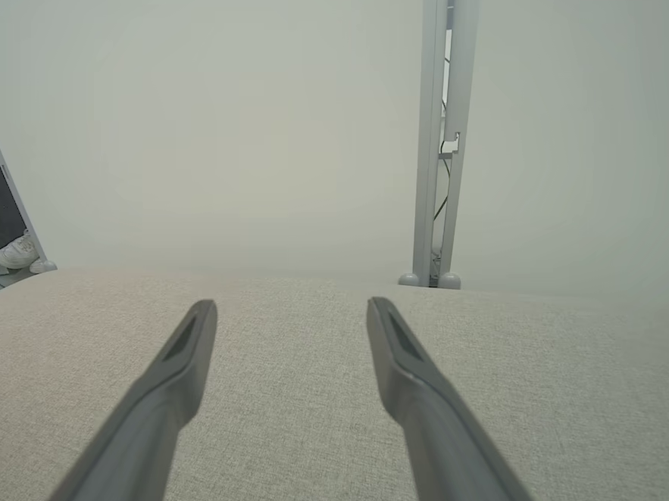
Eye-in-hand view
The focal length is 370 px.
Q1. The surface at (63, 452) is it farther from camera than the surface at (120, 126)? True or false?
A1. false

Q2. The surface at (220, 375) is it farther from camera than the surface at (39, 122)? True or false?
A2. false

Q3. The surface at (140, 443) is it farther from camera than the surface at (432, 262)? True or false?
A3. false

